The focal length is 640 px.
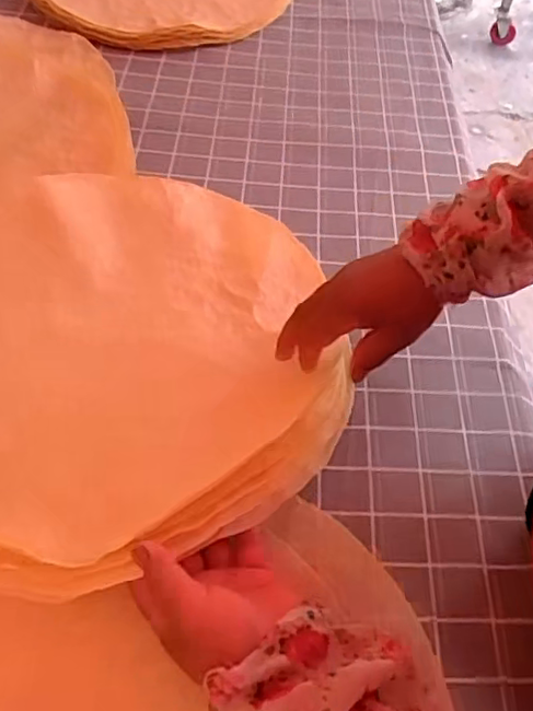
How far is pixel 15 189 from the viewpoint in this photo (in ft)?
1.90

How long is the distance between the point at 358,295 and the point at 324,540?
0.582 feet

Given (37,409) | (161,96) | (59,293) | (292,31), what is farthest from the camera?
(292,31)

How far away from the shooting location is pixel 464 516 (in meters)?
0.48

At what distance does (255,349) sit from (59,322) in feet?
0.54

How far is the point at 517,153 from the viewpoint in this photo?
173.0 centimetres

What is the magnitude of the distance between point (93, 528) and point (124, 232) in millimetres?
276

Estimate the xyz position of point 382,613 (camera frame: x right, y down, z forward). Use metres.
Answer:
(0.079, 0.169, 0.447)

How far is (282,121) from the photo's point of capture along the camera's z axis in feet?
2.34

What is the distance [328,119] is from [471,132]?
4.140 feet

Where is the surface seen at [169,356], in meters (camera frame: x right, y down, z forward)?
(-0.080, -0.003, 0.538)

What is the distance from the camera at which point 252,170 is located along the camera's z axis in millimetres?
669

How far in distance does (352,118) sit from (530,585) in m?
0.52

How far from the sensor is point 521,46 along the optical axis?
207.8 cm

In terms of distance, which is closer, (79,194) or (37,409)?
(37,409)

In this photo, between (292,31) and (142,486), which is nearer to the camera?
(142,486)

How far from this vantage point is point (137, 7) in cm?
78.7

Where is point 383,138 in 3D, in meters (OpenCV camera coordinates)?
(0.134, -0.251, 0.698)

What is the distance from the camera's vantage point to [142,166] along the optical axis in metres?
0.66

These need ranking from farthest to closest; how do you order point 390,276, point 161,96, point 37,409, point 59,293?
point 161,96, point 59,293, point 37,409, point 390,276

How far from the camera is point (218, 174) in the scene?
0.66 meters

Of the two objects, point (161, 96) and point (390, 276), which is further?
point (161, 96)

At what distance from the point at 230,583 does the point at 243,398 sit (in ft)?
0.44
